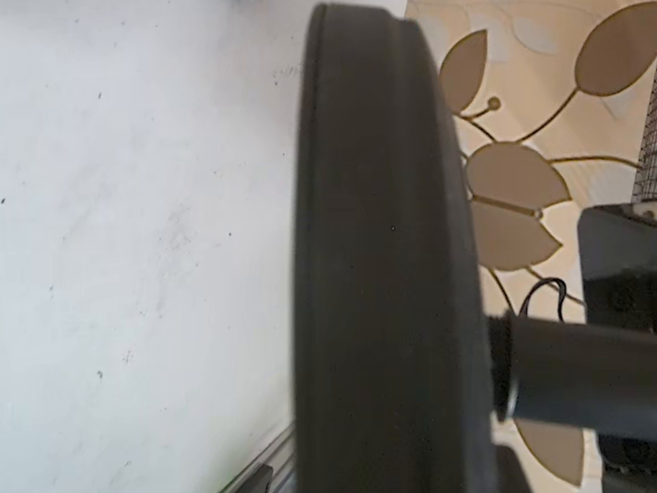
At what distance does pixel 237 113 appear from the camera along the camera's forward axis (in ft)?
1.217

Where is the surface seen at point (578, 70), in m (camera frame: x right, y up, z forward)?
(0.315, 0.205, 0.716)

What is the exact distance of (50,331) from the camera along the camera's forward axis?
277 millimetres

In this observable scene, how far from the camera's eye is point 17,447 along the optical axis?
0.282 meters

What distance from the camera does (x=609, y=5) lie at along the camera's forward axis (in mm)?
699

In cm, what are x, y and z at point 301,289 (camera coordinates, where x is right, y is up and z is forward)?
(-0.2, -0.4, 7.1)

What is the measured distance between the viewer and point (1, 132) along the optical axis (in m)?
0.220

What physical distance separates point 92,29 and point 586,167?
2.075 ft

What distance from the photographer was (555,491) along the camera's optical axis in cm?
75.9

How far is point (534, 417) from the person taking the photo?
0.395 feet

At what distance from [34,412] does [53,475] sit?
0.040 meters

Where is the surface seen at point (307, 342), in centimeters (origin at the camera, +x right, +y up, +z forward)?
(-0.2, -0.9, 6.9)

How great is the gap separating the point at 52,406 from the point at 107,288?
1.90 inches

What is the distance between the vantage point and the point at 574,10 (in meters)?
0.711

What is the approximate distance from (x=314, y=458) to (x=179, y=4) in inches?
10.30

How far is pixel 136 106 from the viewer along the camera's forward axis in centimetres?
28.2
